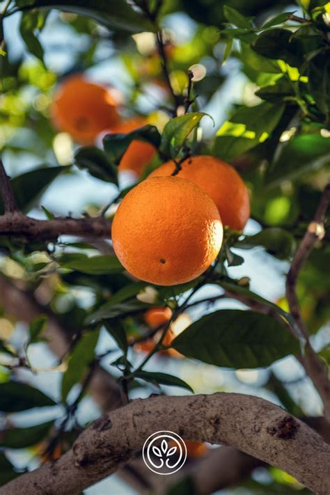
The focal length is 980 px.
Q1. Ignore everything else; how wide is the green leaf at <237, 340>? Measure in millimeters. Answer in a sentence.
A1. It measures about 42 millimeters.

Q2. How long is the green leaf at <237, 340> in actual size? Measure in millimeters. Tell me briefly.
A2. About 91 millimeters, I think.

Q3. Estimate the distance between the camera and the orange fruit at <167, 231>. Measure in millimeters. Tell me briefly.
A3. Maybe 604 millimeters.

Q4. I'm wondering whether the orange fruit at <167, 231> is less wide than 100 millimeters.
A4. yes

